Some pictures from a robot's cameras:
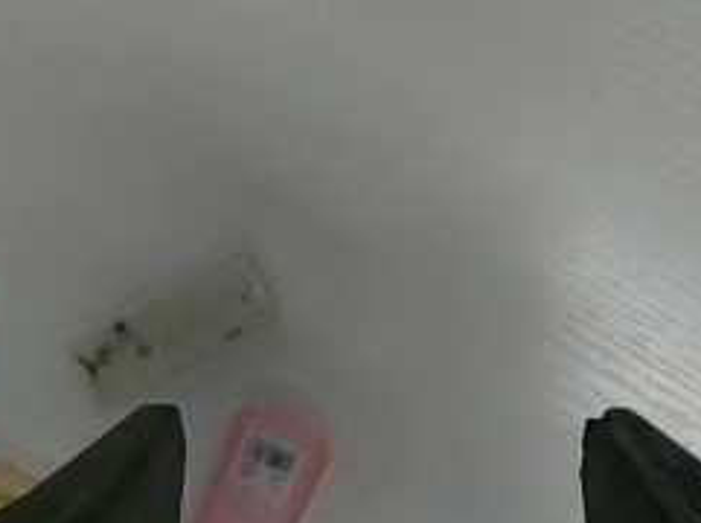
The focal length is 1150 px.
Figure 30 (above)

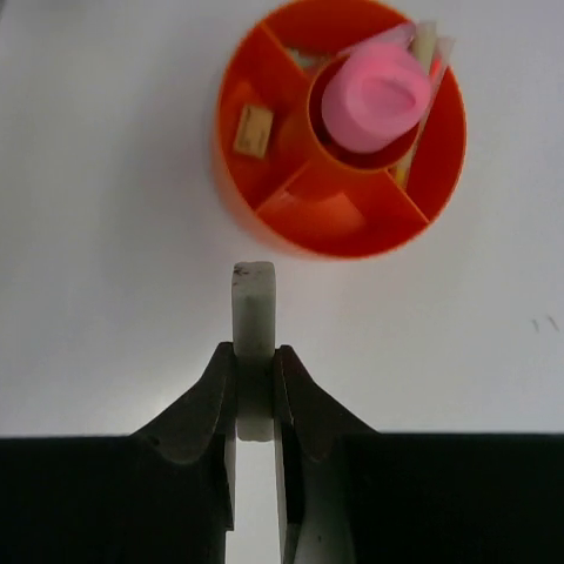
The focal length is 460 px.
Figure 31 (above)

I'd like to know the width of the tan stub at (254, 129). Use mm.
20
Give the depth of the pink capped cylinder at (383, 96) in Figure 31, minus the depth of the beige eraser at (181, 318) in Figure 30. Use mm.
-108
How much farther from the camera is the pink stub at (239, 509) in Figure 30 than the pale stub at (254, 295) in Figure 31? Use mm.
174
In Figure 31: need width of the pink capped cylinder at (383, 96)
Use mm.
41
